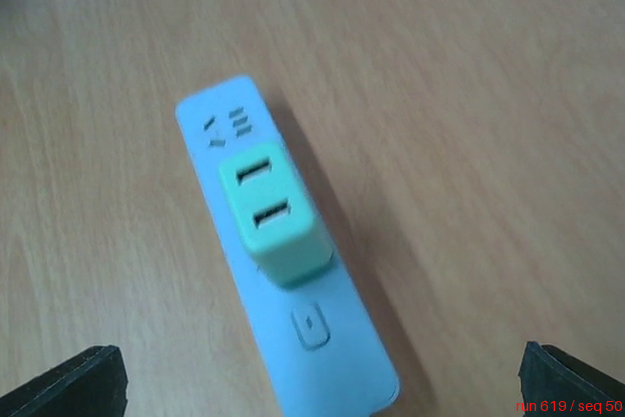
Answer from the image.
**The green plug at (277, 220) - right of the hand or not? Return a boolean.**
false

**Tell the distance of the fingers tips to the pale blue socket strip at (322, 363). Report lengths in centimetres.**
I estimate 7 cm.

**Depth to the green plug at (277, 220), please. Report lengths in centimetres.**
Roughly 14 cm.

